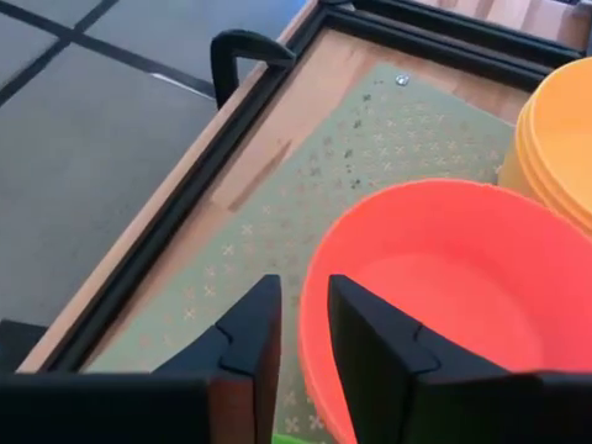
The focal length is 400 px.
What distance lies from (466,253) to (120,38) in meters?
1.77

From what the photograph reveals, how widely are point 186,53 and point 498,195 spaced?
1600mm

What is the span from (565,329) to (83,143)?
147.5cm

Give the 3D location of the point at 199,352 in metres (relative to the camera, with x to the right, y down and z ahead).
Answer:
(-0.016, 0.021, 0.064)

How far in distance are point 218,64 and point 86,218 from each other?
0.94 meters

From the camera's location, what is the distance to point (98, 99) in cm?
143.1

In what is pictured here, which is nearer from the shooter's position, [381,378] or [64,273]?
[381,378]

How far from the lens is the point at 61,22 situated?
64.13 inches

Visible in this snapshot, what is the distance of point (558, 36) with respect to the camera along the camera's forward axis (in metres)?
0.51

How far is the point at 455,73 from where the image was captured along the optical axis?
0.48 m

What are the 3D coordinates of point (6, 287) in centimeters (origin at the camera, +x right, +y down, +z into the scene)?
(-83.6, 19.1, 109.1)

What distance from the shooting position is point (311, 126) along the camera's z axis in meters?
0.43

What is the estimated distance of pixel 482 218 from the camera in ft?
0.58

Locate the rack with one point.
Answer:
(366, 148)

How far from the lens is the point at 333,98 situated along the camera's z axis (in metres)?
0.45

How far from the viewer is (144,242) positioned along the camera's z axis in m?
0.35

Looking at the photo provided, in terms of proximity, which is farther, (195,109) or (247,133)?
(195,109)

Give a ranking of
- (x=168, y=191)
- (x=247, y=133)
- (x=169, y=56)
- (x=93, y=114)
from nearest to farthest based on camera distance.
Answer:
(x=168, y=191)
(x=247, y=133)
(x=93, y=114)
(x=169, y=56)
